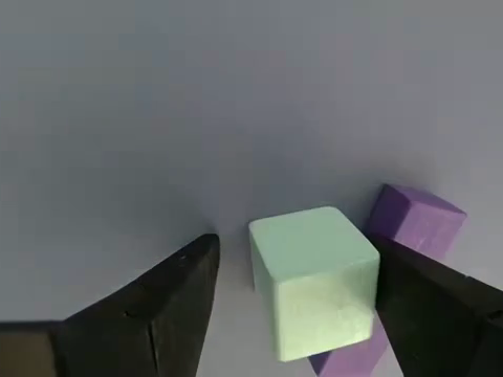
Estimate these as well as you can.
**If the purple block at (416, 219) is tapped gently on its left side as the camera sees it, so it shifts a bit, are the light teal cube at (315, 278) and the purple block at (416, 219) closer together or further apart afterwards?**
Further apart.

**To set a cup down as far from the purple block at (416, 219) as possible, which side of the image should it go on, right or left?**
Left.

